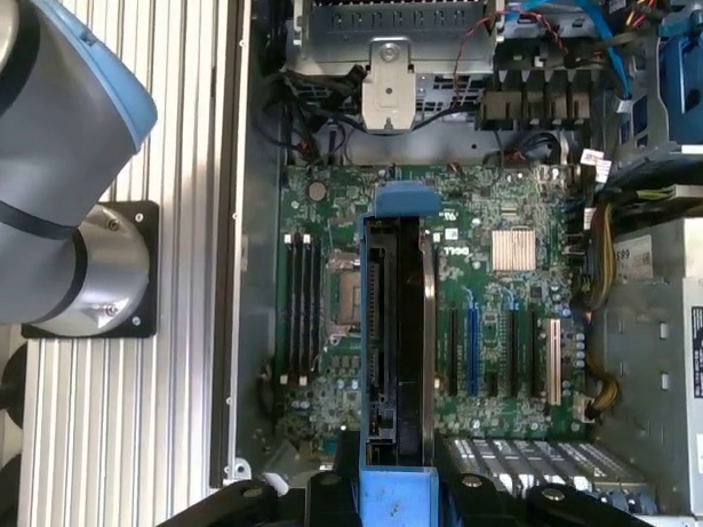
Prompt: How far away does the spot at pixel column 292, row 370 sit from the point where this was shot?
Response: 0.474 m

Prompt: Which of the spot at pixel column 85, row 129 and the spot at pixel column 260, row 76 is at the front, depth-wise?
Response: The spot at pixel column 85, row 129

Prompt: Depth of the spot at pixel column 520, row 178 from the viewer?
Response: 0.480 m

